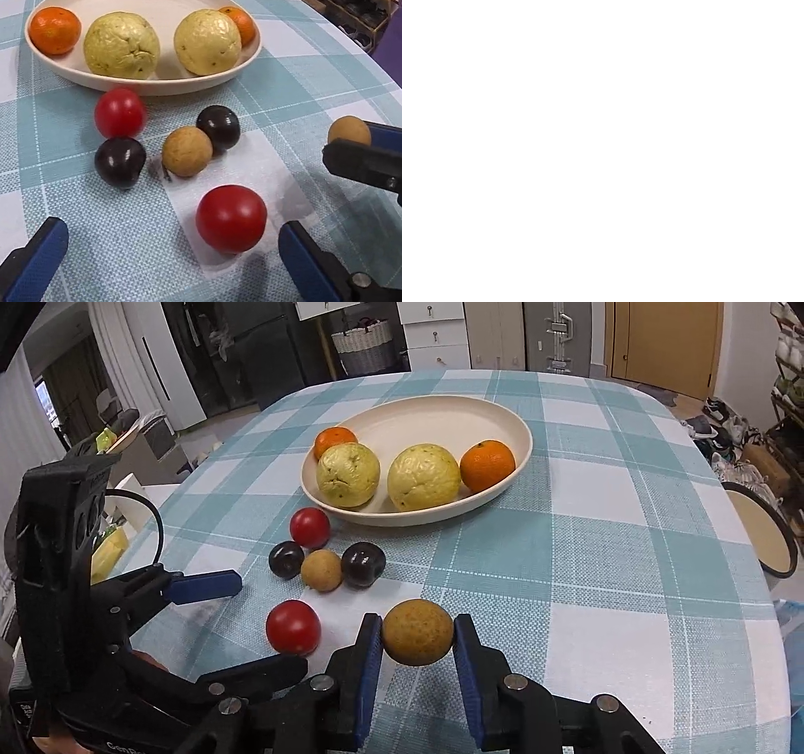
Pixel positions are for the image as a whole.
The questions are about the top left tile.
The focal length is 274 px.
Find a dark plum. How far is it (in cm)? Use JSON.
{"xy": [120, 163], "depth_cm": 14.6}
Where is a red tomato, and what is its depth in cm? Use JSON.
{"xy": [231, 218], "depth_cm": 12.5}
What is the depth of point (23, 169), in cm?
15.9
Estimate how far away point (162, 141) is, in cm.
18.8
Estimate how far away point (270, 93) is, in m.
0.240
